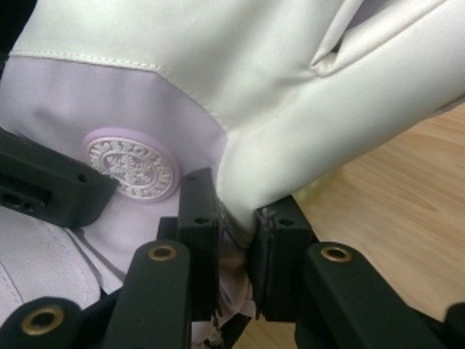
Suppose each object is pasted where the other one was. Is the glove near 254,85 now to the left or right of the round embossed badge near 128,156?
left
If I put my fingers on the left side of the round embossed badge near 128,156, from the camera's view, are they between the round embossed badge near 128,156 and the glove near 254,85?
no
Plotting raw top-origin pixel (x, y) centers on a standard y-up chart, which point sits nearer the chart's top, the round embossed badge near 128,156 or the glove near 254,85?
the round embossed badge
Cropping in from just one edge, from which edge, top or bottom, would the glove near 254,85 survive longer than the round embossed badge near 128,156?
bottom
